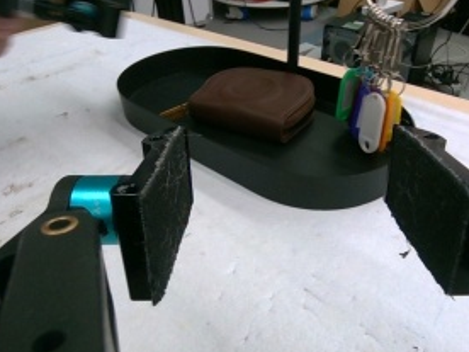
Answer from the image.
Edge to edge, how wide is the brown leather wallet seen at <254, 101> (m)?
A gripper closing on the brown leather wallet seen at <254, 101> needs an opening of about 0.108 m.
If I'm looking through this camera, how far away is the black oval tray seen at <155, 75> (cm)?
The camera sees the black oval tray seen at <155, 75> at a depth of 42.4 cm.
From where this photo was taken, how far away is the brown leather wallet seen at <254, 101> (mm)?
The distance from the camera to the brown leather wallet seen at <254, 101> is 328 mm.
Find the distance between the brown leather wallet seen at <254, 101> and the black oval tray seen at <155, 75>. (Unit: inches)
The Euclidean distance from the brown leather wallet seen at <254, 101> to the black oval tray seen at <155, 75> measures 6.2 in.
